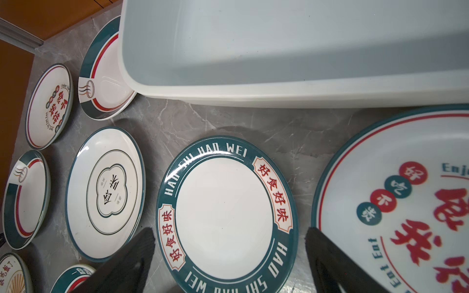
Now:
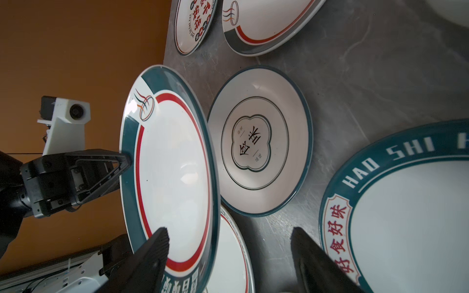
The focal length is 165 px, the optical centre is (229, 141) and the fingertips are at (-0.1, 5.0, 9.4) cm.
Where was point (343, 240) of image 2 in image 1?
[174, 235]
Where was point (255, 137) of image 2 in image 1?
[115, 183]
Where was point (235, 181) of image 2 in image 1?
[101, 231]
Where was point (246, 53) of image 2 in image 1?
[100, 118]
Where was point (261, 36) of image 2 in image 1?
[112, 105]
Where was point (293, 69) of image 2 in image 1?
[135, 126]
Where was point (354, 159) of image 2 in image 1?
[166, 176]
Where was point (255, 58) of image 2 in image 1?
[111, 122]
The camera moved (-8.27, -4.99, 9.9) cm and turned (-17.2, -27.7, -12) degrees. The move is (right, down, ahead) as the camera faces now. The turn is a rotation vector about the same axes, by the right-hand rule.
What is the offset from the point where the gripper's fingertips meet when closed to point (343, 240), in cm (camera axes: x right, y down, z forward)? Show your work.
Match in image 1: (174, 235)
Lens distortion: small
Corrected for the turn = (174, 235) rotated by (17.2, 27.7, 12) degrees = (246, 171)
Parallax in x = 246 - 343 = -97 px
Pixels from centre = 246 - 229 = 17 px
Depth = (focal length * move right - pixels from centre * move ahead) / parallax = (165 * (-8.27) - 17 * 9.9) / (-97) = (-1364.55 - 168.3) / (-97) = -1532.85 / (-97) = 15.8 cm
Right of the camera ≈ 11.0 cm
Down from the camera ≈ 8.9 cm
From the fingertips = (right, down, depth) - fingertips = (11.0, 8.9, 15.8) - (-0.1, 5.0, 9.4) = (11.1, 3.9, 6.4) cm
Between the fingers? no
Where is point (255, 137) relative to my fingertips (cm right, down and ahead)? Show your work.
Match in image 1: (115, 183)
Lens distortion: small
Corrected for the turn = (115, 183) rotated by (17.2, 27.7, 12) degrees = (209, 117)
Parallax in x = 209 - 255 = -46 px
Pixels from centre = 209 - 229 = -20 px
Depth = (focal length * move right - pixels from centre * move ahead) / parallax = (165 * (-8.27) - (-20) * 9.9) / (-46) = (-1364.55 - (-198)) / (-46) = -1166.55 / (-46) = 25.4 cm
Right of the camera = (x - centre x) * depth / focal length = (255 - 229) * 25.4 / 165 = 4.0 cm
Down from the camera = (y - centre y) * depth / focal length = (137 - 141) * 25.4 / 165 = -0.6 cm
From the fingertips = (right, down, depth) - fingertips = (4.0, -0.6, 25.4) - (-0.1, 5.0, 9.4) = (4.1, -5.6, 16.0) cm
Between the fingers? no
